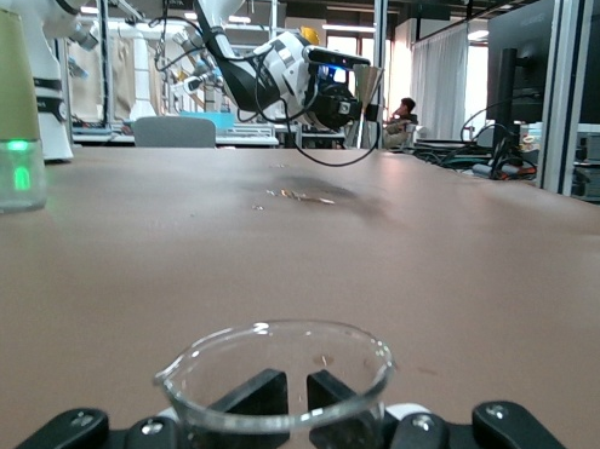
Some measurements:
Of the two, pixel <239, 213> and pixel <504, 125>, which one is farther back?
pixel <504, 125>

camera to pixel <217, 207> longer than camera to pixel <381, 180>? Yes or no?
no

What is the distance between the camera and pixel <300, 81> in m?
0.694 meters

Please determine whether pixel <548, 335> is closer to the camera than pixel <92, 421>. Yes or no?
no

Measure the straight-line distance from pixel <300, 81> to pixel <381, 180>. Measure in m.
0.310 meters

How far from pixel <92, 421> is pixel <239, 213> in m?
0.491 meters

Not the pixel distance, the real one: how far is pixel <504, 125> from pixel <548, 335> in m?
1.101 meters

